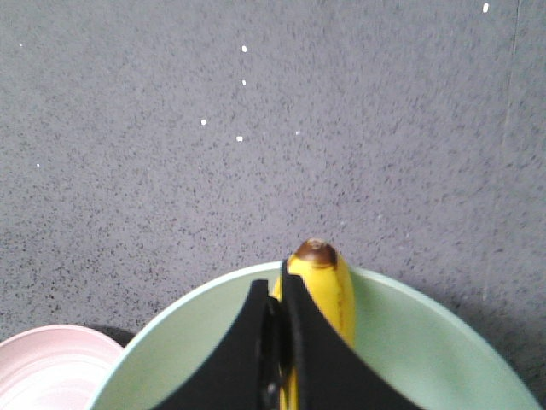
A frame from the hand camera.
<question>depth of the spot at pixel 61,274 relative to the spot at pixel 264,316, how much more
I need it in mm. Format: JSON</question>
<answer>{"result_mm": 262}</answer>
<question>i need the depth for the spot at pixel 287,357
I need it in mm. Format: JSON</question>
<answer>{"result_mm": 92}</answer>
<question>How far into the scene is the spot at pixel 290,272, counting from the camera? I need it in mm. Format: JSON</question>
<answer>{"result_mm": 170}</answer>
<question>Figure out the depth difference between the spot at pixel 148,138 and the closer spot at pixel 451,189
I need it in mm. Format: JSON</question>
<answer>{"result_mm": 110}</answer>
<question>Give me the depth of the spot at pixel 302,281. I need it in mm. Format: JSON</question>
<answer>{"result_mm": 110}</answer>
